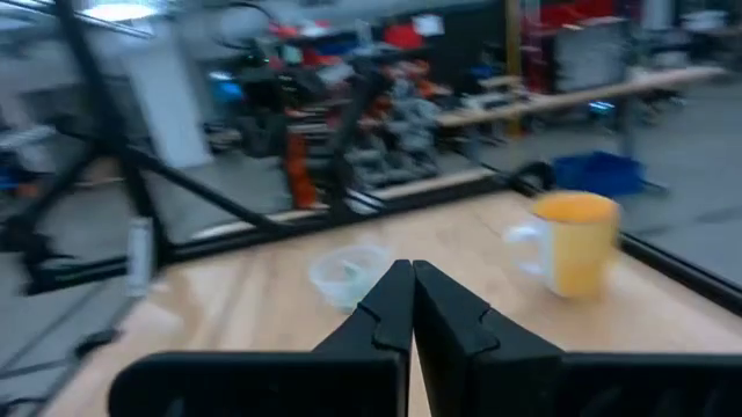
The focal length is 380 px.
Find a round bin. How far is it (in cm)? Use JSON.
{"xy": [347, 276], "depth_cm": 51.0}
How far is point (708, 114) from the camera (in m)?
3.810
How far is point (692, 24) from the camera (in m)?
3.278
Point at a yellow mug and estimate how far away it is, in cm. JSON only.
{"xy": [575, 241], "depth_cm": 38.5}
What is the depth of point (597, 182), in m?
2.660
